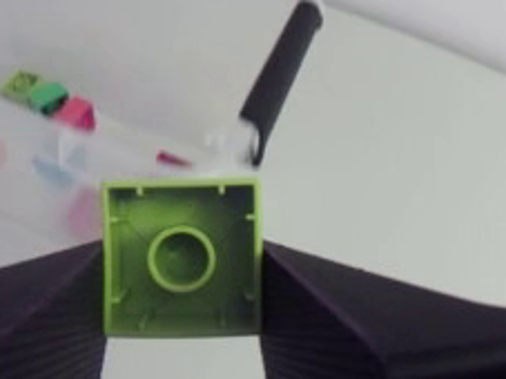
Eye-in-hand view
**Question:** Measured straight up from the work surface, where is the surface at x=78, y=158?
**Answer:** 16.9 cm

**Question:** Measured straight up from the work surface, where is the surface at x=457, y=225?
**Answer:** 0.0 cm

